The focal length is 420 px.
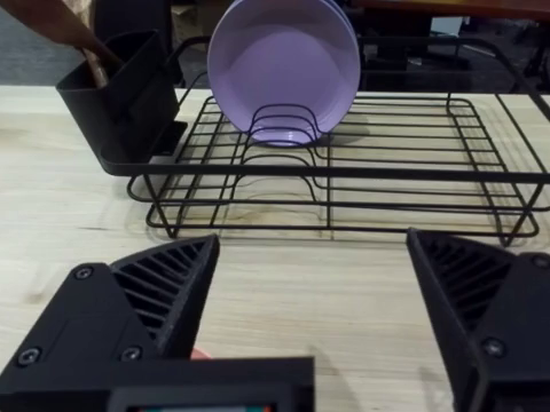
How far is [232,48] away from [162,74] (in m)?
0.085

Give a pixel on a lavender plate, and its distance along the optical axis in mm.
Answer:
[283, 63], 475 mm

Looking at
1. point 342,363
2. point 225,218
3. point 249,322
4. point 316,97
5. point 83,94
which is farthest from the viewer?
point 316,97

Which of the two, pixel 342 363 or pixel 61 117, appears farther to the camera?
pixel 61 117

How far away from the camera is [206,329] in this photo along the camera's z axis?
0.332 meters

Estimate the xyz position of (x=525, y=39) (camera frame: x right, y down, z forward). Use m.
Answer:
(1.660, -1.109, 2.643)

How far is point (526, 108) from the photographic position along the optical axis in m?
0.559

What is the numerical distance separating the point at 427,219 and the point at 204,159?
262 millimetres

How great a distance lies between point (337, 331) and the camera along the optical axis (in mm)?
321

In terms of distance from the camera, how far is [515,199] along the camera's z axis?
16.43 inches

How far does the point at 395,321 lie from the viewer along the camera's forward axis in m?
0.323

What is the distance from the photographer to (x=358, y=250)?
1.256ft

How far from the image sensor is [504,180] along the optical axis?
1.001 ft

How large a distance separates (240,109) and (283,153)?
0.075 metres

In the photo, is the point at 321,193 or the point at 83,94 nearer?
the point at 83,94

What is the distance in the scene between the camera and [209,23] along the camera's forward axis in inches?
109.96

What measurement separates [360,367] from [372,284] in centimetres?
7.7

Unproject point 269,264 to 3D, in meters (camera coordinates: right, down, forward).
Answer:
(-0.004, 0.053, 0.377)
